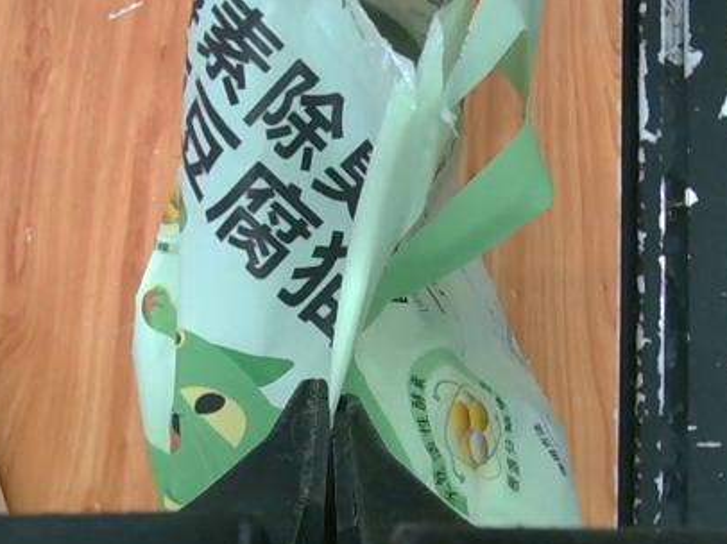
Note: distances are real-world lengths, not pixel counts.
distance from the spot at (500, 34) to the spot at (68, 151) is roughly 36 centimeters
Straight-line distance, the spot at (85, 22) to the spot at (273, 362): 35 centimeters.
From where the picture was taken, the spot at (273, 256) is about 20 centimeters away.
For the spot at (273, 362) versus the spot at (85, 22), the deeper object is the spot at (85, 22).
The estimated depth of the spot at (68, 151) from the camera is 44 centimeters.
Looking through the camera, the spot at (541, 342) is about 32 centimeters away.
